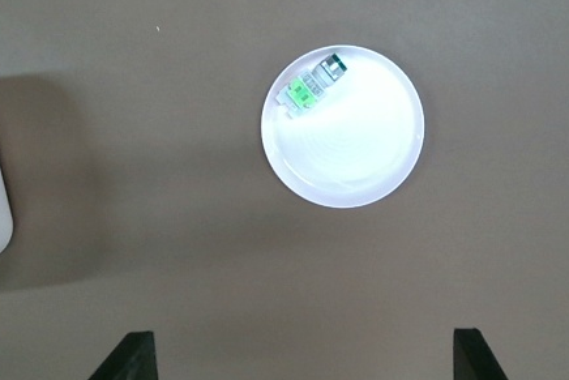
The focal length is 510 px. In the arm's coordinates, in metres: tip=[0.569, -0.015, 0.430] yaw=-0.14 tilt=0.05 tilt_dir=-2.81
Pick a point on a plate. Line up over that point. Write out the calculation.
Plate: pixel (342, 154)
Spot straight below the gripper: (341, 156)
Offset right in the image ≈ 0.002 m
Offset up in the image ≈ 0.001 m
Image right, in the arm's axes = (cos(yaw), sin(yaw)) = (cos(-0.14), sin(-0.14)) = (0.990, -0.140)
Image up, in the arm's axes = (-sin(yaw), cos(yaw)) = (0.140, 0.990)
Move = offset right × image right + offset up × image up = 0.002 × (0.990, -0.140) + 0.001 × (0.140, 0.990) = (0.002, 0.001) m
Goal = tip + move = (0.569, -0.015) + (0.002, 0.001) = (0.571, -0.014) m
Distance to move = √(0.002² + 0.001²) = 0.002 m
Lined up before moving (within 0.02 m)? 0.002 < 0.02, so yes
